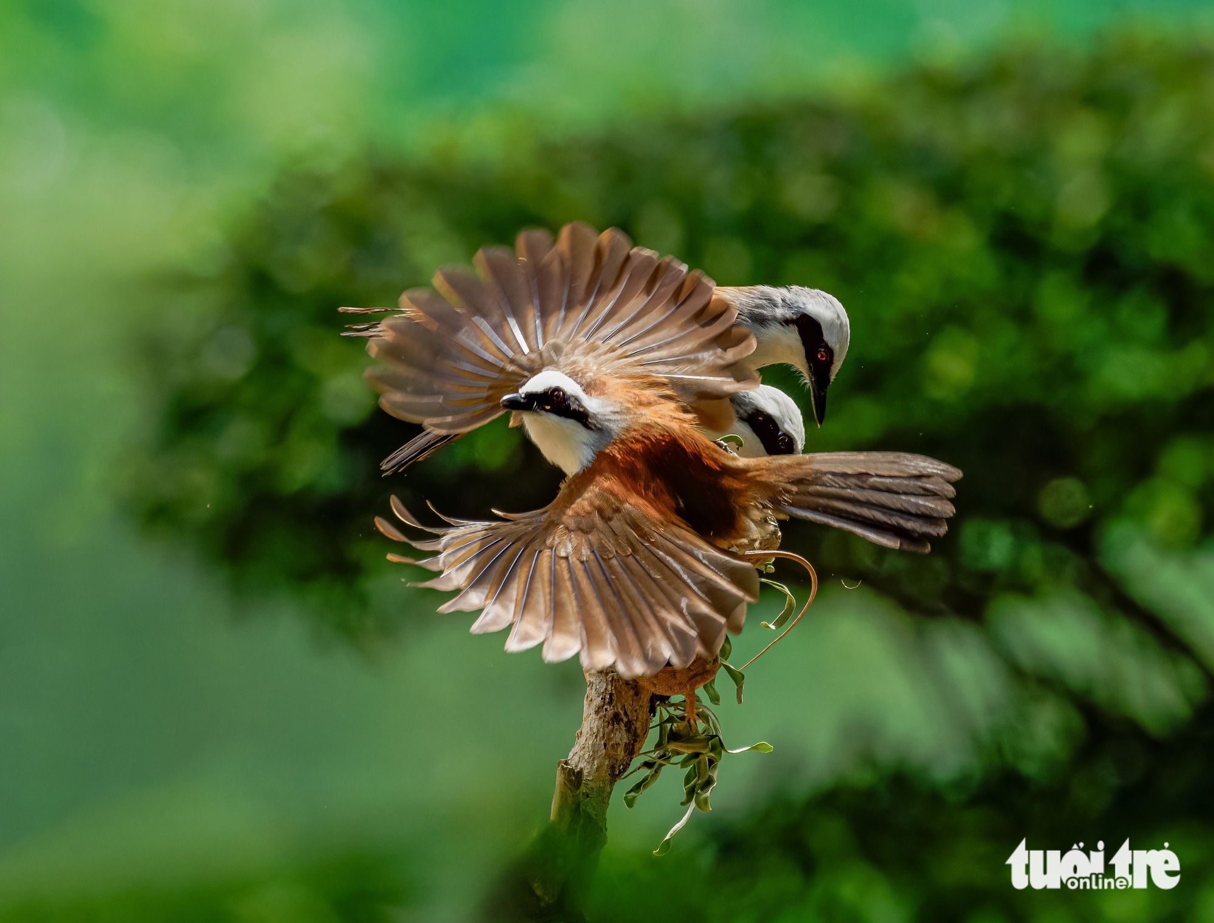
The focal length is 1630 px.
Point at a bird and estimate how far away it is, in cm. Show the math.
Location: (620, 453)
Opposite edges: (392, 317), (926, 550)
Apparent size = √((926 − 392)² + (550 − 317)²) = 583 px
Physical size ≈ 28.0 cm
Distance = focal length × physical size / apparent size = 1630 × 28.0 / 583 = 78.3 cm
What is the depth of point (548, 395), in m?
0.773
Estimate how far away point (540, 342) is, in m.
0.808
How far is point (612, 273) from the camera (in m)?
0.811
